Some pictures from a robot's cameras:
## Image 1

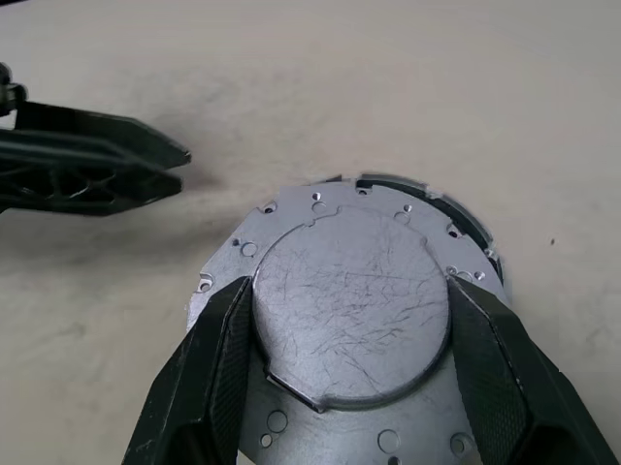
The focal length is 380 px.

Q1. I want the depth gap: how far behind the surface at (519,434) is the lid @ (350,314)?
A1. 0.033 m.

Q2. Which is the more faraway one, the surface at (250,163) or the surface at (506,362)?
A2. The surface at (250,163).

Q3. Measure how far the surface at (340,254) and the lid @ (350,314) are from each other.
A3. 0.018 m.

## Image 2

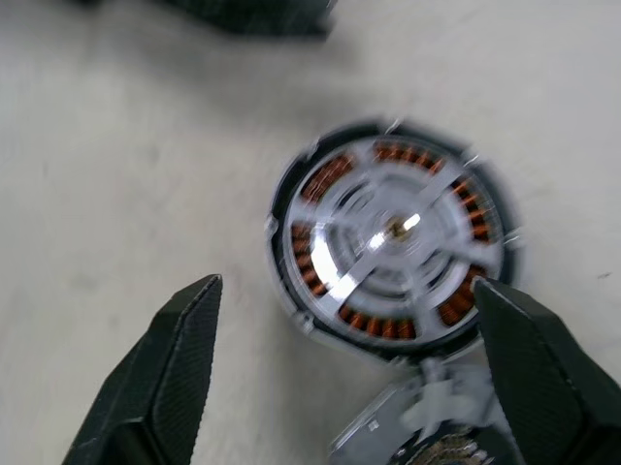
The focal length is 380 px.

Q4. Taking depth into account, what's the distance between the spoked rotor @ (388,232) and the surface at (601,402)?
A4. 0.079 m.

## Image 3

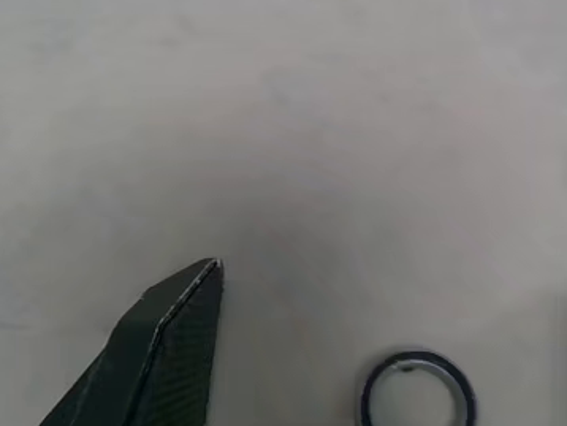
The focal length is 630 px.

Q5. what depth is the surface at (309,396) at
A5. 0.102 m.

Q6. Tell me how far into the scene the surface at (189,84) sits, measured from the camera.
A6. 0.136 m.

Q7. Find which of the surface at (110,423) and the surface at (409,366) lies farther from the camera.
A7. The surface at (409,366).

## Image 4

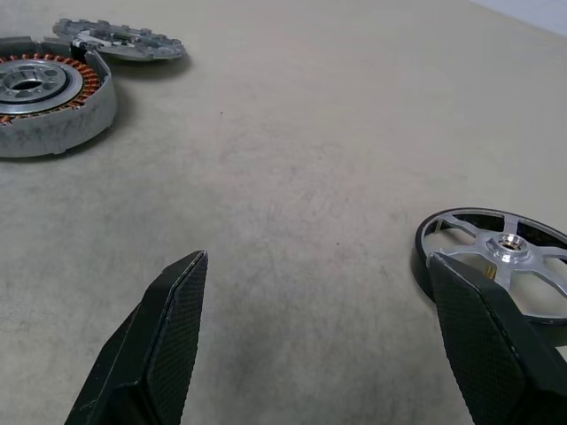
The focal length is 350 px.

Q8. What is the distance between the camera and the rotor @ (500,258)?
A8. 0.153 m.

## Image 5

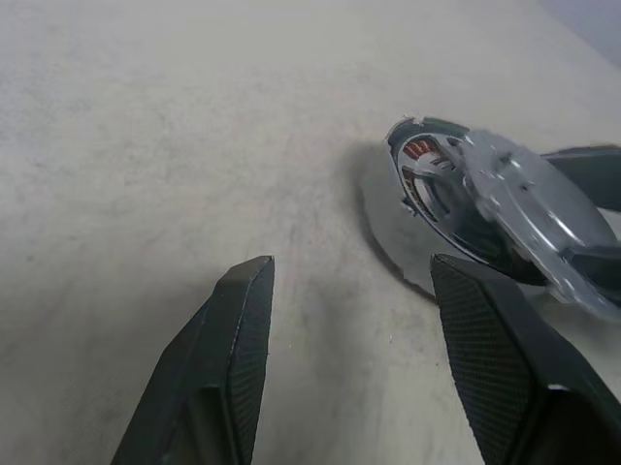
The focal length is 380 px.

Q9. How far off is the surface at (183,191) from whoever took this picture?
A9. 0.136 m.

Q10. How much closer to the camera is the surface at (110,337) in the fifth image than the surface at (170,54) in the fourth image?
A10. 0.152 m.

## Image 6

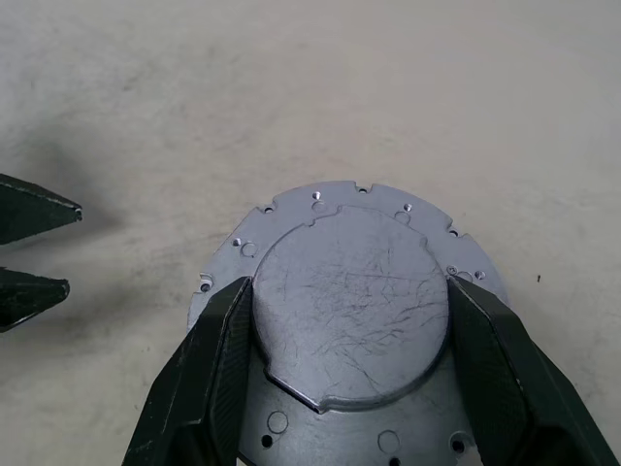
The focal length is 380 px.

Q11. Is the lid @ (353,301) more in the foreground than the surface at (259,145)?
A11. Yes.

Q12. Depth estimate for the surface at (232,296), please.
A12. 0.089 m.

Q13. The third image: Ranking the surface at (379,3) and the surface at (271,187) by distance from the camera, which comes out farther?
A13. The surface at (379,3).

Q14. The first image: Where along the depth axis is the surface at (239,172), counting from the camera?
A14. 0.205 m.

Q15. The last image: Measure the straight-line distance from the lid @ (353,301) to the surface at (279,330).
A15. 0.019 m.

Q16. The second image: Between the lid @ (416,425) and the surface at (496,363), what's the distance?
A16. 0.034 m.

